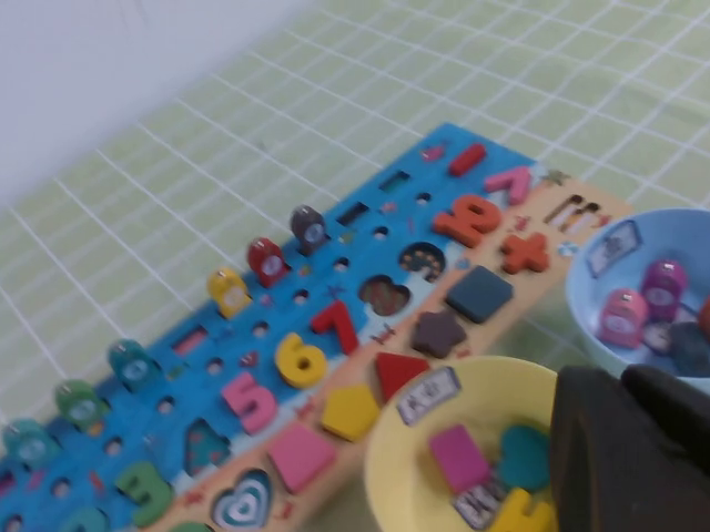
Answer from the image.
What depth does the camera see the spot at (629,325) at?
That's 39.8 cm.

depth from camera for the spot at (375,399)
Estimated at 41.8 cm.

Check whether the spot at (78,432) lies at a greater depth than the spot at (271,512). Answer yes or no.
yes

Of the two, the spot at (48,454) and the spot at (647,22), which is closest to the camera?
I'd say the spot at (48,454).

What's the depth of the spot at (16,237) in this frame?
About 62.3 cm from the camera.

